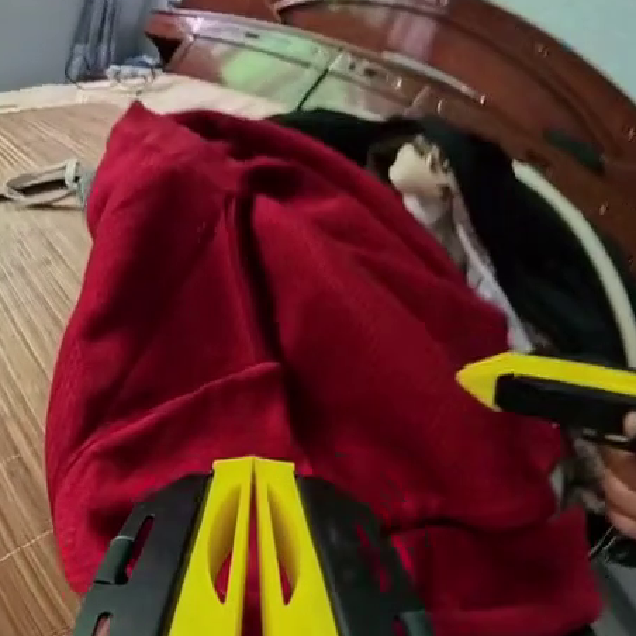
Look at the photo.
Checking: how far is point [590, 463] from my camera right now (inches)? Return JSON. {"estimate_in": 16.2}
20 inches — is point [4, 363] closer than that to the camera? Return JSON. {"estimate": true}
Is the distance from the camera to point [355, 117] smaller than the distance from the camera to point [557, 324]? Return JSON. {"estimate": false}
